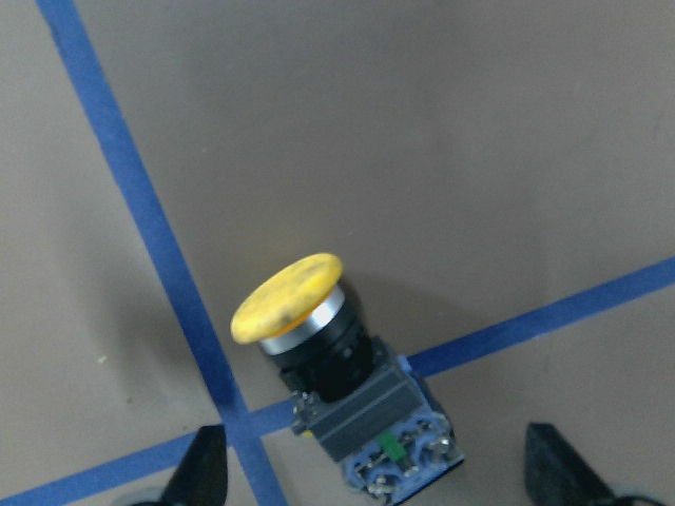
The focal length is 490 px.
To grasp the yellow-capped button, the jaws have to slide left.
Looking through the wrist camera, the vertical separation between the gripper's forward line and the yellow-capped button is 5 centimetres up.
